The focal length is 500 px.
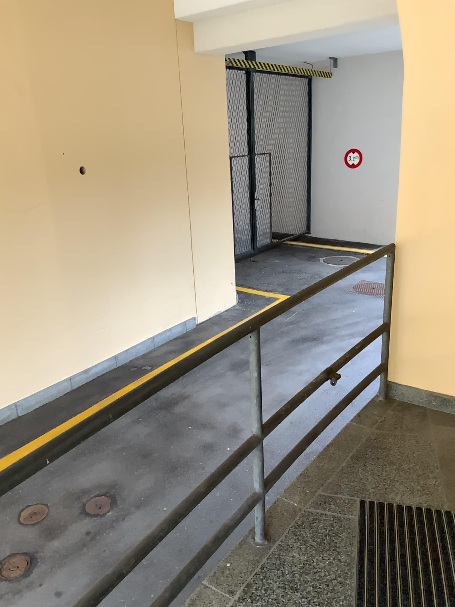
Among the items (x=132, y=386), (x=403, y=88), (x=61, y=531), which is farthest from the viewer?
(x=61, y=531)

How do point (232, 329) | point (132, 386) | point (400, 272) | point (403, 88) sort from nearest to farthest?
point (132, 386) < point (232, 329) < point (403, 88) < point (400, 272)

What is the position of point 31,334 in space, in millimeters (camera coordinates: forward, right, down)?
(4770, -1852, 355)

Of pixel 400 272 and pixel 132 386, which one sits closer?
pixel 132 386

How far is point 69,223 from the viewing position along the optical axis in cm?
493

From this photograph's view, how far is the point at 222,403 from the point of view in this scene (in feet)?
15.8

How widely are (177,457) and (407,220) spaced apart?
2527 mm

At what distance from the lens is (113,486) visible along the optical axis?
12.3 ft

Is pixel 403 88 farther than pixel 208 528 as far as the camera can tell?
No

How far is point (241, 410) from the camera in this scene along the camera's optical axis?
4.68 m

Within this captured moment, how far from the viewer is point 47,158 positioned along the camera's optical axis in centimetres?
464

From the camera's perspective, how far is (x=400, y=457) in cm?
246

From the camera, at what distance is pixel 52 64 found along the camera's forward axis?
14.8 feet

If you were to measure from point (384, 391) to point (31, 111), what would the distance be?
3.74 metres

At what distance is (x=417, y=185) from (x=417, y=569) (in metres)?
1.80

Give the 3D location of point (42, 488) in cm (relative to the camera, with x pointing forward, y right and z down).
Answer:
(377, -137, 143)

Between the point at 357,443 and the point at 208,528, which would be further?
the point at 208,528

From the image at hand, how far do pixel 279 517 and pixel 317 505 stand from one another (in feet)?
0.60

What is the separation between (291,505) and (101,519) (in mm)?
1779

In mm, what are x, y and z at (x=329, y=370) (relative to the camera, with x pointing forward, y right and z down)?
(2383, 487, 345)

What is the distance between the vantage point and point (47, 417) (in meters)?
4.80

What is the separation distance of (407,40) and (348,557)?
2.34m

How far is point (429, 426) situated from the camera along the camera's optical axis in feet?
8.84
